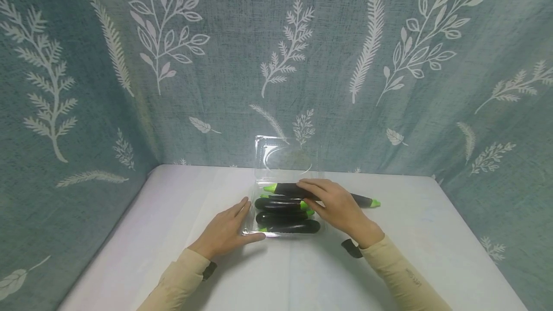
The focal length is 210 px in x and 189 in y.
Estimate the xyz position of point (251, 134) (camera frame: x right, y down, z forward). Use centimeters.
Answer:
(-10.5, -7.6, 69.1)

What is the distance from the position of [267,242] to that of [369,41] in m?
0.62

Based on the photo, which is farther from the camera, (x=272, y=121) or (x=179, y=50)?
(x=272, y=121)

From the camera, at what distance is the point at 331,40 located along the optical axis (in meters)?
0.52

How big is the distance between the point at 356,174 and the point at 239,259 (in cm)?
47.8

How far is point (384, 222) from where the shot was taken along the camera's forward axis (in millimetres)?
613

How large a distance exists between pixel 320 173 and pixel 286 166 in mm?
121

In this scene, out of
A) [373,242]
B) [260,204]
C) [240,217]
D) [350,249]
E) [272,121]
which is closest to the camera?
[373,242]

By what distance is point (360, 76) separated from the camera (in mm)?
567

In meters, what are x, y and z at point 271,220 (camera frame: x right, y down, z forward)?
(-0.033, 0.198, 0.572)

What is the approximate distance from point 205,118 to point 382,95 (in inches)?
20.82

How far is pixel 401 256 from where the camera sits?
1.260 feet

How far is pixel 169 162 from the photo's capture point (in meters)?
0.75

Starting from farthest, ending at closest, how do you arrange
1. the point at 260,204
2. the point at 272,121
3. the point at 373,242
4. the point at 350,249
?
1. the point at 272,121
2. the point at 260,204
3. the point at 350,249
4. the point at 373,242

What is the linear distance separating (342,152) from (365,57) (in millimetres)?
319

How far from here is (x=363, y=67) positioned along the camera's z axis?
1.809 feet

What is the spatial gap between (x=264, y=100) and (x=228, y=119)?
0.13 m

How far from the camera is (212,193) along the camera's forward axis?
0.67 metres

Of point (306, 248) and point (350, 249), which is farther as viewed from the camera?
point (306, 248)

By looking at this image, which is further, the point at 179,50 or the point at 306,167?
the point at 306,167

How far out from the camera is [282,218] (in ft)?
1.89

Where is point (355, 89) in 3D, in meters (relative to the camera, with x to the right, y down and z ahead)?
(0.204, -0.207, 0.588)

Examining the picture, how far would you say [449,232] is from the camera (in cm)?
58.0
